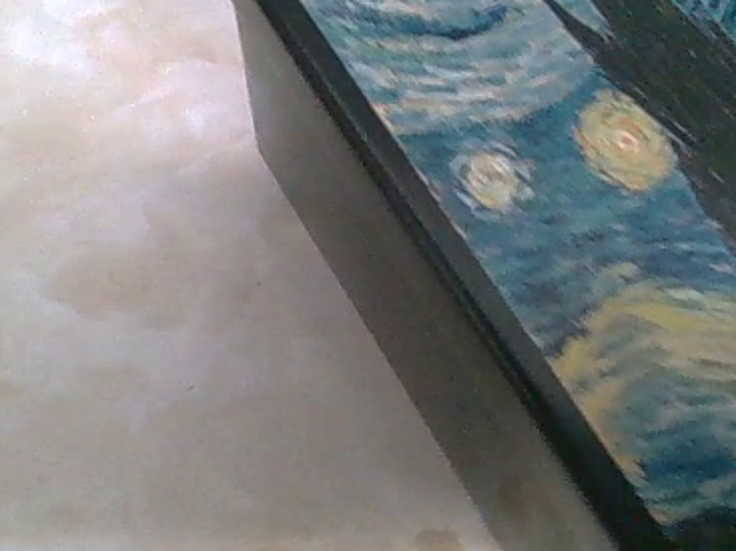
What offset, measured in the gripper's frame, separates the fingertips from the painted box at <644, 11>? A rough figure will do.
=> 4 cm to the right, 5 cm up, 6 cm forward
